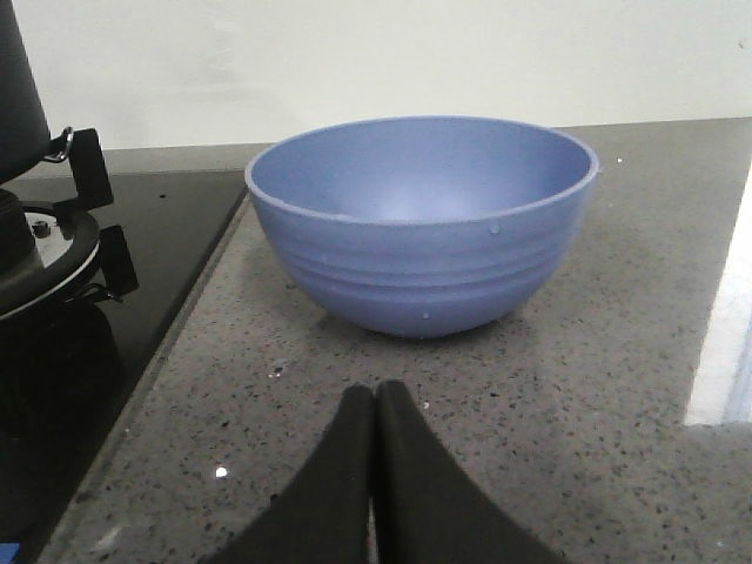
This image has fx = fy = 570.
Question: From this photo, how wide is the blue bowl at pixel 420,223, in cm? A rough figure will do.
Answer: 12 centimeters.

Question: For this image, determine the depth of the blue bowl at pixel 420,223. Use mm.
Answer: 186 millimeters.

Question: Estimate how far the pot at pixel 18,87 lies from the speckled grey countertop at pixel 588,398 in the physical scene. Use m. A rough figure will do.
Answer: 0.30 meters.

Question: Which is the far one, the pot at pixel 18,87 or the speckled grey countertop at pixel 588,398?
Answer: The pot.

